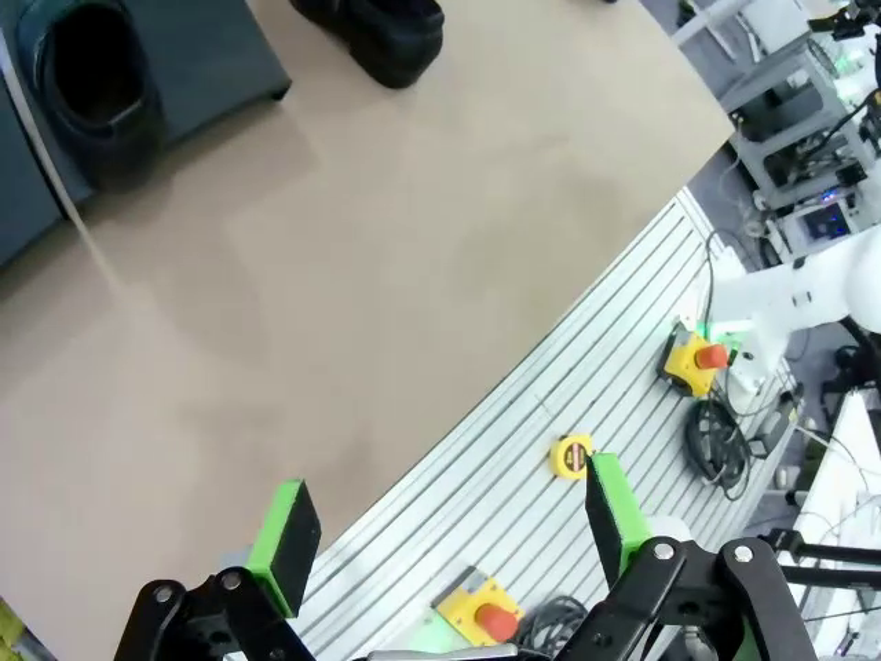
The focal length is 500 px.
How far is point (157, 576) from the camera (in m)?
0.338
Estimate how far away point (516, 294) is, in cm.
51.0
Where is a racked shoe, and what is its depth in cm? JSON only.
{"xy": [90, 84], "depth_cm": 27.7}
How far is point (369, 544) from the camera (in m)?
0.548
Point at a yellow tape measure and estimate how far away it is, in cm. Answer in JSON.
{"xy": [570, 456], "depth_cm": 64.4}
